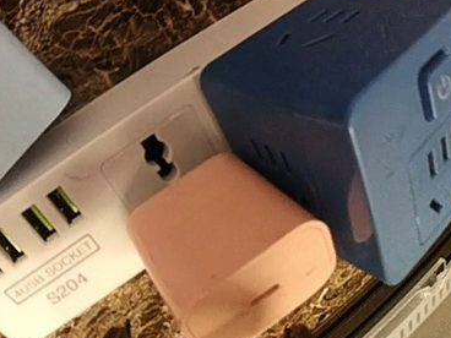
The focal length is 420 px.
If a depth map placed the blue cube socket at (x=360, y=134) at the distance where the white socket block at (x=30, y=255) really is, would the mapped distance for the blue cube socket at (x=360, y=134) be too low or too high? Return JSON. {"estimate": "too high"}
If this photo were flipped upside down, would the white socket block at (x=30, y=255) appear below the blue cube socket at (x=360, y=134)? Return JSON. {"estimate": "no"}
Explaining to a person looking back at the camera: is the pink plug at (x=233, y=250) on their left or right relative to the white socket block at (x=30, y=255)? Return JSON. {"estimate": "left"}
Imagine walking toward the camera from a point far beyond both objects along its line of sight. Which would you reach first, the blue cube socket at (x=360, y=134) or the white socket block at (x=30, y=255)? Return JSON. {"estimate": "the white socket block"}
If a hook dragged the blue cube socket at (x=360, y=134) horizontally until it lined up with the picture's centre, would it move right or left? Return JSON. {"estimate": "left"}
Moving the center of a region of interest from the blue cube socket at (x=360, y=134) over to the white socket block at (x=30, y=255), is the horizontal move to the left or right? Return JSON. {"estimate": "left"}
